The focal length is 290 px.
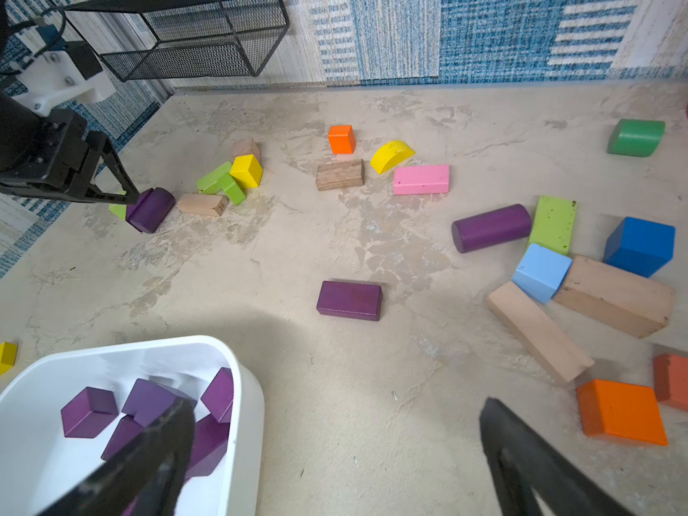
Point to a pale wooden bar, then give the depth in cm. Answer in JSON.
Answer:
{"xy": [202, 205], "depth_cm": 39.8}

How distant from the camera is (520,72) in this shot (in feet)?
1.351

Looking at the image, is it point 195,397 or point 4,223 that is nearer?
point 195,397

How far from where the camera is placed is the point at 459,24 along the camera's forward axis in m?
0.394

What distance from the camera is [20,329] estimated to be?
384 mm

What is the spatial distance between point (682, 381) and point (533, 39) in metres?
0.387

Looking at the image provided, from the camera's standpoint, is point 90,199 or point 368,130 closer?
point 90,199

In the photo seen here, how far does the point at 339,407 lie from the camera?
0.244 metres

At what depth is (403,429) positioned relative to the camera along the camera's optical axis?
0.227 meters

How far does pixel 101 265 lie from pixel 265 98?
37.3 centimetres

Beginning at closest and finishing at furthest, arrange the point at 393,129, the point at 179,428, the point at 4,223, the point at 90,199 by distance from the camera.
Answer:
1. the point at 179,428
2. the point at 90,199
3. the point at 393,129
4. the point at 4,223

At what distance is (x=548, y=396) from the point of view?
21.6 centimetres

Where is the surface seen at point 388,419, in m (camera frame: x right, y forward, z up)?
(0.035, 0.232, -0.120)

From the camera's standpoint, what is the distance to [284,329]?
29.2 cm

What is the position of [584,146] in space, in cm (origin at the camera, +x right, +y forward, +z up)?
(25.6, 31.4, 11.1)

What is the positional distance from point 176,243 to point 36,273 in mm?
252

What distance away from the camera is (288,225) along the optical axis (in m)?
0.361

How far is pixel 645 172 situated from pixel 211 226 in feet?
1.590
